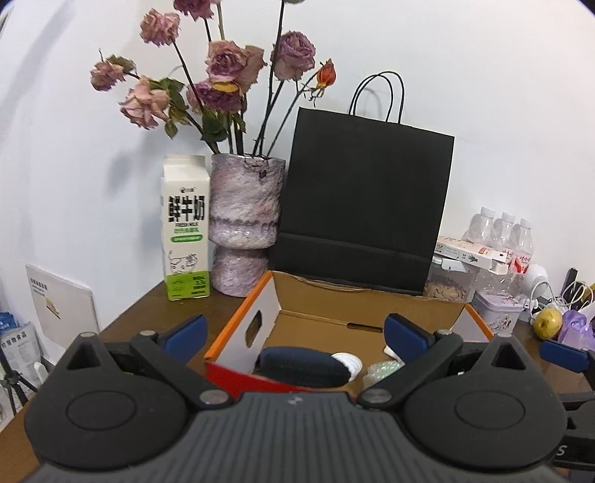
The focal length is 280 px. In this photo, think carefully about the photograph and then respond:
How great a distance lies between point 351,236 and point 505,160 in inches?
15.92

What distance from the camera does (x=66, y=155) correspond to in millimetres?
544

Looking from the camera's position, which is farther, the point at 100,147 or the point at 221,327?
the point at 100,147

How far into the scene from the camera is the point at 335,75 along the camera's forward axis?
271 mm

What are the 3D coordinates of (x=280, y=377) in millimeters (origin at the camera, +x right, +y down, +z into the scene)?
(-12, 101, 200)

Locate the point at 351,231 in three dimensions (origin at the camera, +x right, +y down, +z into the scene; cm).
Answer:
(8.5, -2.6, 42.0)

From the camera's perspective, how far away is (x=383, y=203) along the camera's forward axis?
0.402m

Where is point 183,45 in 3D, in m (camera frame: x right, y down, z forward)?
(-0.246, -0.441, 0.448)

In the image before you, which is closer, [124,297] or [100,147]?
[100,147]

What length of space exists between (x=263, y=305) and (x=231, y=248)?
0.127m

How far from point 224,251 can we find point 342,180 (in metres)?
0.224

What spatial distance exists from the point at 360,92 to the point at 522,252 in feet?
1.580

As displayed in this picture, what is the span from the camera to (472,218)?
494 millimetres

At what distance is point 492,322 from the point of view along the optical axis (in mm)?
406

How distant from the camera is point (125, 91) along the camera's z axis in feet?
1.607

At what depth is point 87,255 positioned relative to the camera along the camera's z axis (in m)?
0.620

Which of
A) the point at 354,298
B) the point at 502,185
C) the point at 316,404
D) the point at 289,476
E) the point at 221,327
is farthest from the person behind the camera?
the point at 502,185

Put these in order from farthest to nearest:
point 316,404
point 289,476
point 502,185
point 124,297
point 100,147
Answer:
1. point 124,297
2. point 100,147
3. point 502,185
4. point 316,404
5. point 289,476

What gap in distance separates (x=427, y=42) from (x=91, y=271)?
1.007 metres

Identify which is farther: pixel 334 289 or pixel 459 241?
pixel 459 241

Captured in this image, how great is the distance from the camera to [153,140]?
0.519m

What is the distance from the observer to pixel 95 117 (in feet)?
1.677

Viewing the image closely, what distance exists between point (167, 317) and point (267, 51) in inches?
20.28
